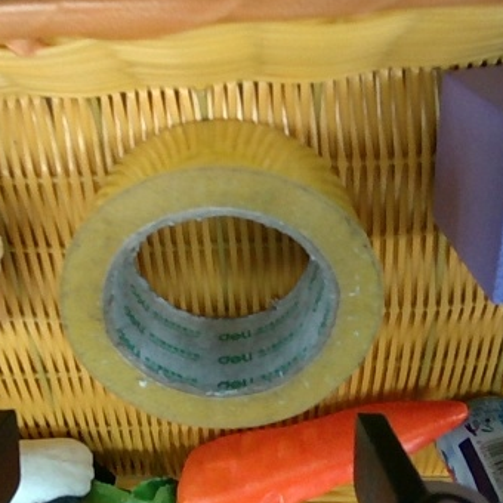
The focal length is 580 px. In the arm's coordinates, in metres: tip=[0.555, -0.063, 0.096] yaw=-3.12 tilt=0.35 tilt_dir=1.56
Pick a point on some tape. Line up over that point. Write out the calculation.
Tape: pixel (212, 372)
Spot straight below the gripper: (200, 278)
Gap right in the picture ≈ 0.006 m
Gap up in the picture ≈ -0.023 m
Picture right, in the arm's axes = (cos(yaw), sin(yaw)) = (cos(-3.12), sin(-3.12)) = (-1.000, -0.022)
Picture up, in the arm's axes = (-sin(yaw), cos(yaw)) = (0.022, -1.000)
Move = gap right × picture right + gap up × picture up = 0.006 × (-1.000, -0.022) + (-0.023) × (0.022, -1.000) = (-0.007, 0.023) m
Goal = tip + move = (0.555, -0.063) + (-0.007, 0.023) = (0.548, -0.040) m
Length of the move = √((-0.007)² + 0.023²) = 0.024 m
Already lined up (within 0.02 m)? 0.024 ≥ 0.02, so no
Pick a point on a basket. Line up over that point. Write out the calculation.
Basket: pixel (34, 116)
Spot straight below the gripper: (200, 278)
Gap right in the picture ≈ -0.062 m
Gap up in the picture ≈ 0.073 m
Picture right, in the arm's axes = (cos(yaw), sin(yaw)) = (cos(-3.12), sin(-3.12)) = (-1.000, -0.022)
Picture up, in the arm's axes = (-sin(yaw), cos(yaw)) = (0.022, -1.000)
Move = gap right × picture right + gap up × picture up = -0.062 × (-1.000, -0.022) + 0.073 × (0.022, -1.000) = (0.064, -0.072) m
Goal = tip + move = (0.555, -0.063) + (0.064, -0.072) = (0.619, -0.135) m
Length of the move = √(0.064² + (-0.072)²) = 0.096 m
Already lined up (within 0.02 m)? 0.096 ≥ 0.02, so no
